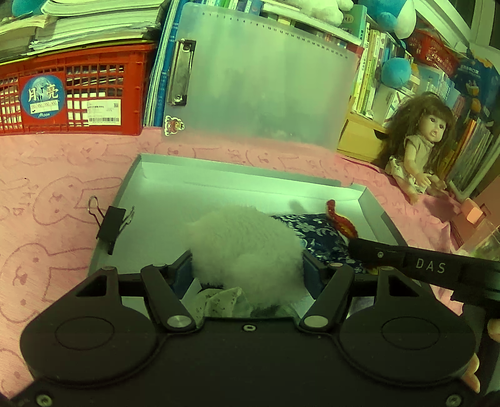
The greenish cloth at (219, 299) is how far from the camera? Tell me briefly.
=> About 11.3 centimetres from the camera.
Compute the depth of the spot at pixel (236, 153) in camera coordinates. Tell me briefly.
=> The camera is 35.6 centimetres from the spot at pixel (236, 153).
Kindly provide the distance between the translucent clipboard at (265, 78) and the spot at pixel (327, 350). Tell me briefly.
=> Best guess: 37.3 centimetres.
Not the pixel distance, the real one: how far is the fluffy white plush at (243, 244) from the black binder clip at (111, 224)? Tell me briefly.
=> About 10.0 centimetres.
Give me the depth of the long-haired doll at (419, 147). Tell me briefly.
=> I'd estimate 40.4 centimetres.
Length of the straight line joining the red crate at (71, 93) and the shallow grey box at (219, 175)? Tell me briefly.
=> Roughly 28.1 centimetres in a straight line.
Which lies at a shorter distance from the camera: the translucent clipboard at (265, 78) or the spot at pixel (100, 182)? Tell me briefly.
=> Closer: the spot at pixel (100, 182)
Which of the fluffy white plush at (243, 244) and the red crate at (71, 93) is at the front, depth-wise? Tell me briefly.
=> That's the fluffy white plush.
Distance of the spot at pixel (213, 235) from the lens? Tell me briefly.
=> Somewhere near 13.9 centimetres.
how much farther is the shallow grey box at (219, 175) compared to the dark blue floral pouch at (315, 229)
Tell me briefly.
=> Just about 5.0 centimetres.
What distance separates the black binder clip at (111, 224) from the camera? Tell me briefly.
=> About 15.1 centimetres from the camera.
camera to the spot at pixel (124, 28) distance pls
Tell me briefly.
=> About 21.3 centimetres from the camera.
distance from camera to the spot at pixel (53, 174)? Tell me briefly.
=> 21.2 centimetres or so.
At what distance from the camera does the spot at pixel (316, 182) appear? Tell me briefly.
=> 28.8 centimetres.
